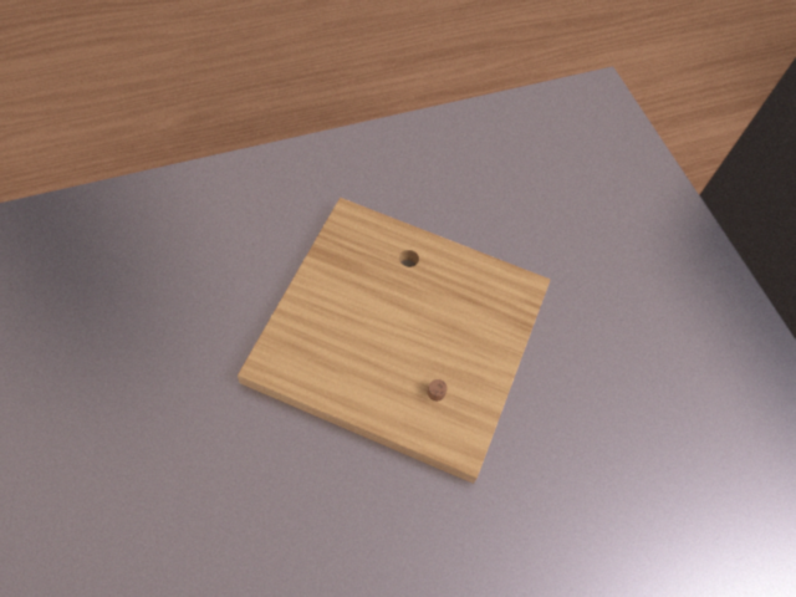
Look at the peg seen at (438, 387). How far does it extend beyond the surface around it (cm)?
0.9

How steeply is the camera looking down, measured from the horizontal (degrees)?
60

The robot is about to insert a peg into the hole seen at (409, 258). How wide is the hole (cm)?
1.5

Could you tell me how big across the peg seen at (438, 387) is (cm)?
1.2

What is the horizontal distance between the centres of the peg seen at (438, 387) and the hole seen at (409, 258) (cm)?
10.2

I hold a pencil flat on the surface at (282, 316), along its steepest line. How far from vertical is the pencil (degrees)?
90

